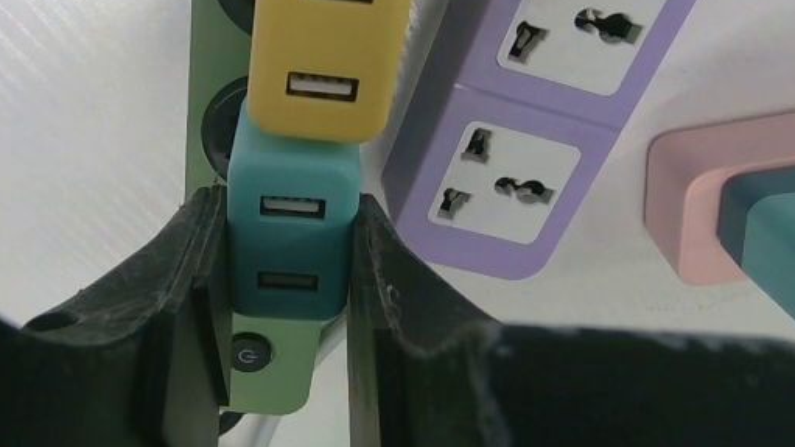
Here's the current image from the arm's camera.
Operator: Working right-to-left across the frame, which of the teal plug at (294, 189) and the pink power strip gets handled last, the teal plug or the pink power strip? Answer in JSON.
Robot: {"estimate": "the teal plug"}
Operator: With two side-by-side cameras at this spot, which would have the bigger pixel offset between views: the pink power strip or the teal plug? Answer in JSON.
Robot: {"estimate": "the teal plug"}
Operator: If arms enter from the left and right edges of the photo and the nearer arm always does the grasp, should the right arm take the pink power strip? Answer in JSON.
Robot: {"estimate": "yes"}
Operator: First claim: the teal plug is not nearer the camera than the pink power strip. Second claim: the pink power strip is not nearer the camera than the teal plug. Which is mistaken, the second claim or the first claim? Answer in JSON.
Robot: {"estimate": "the first claim"}
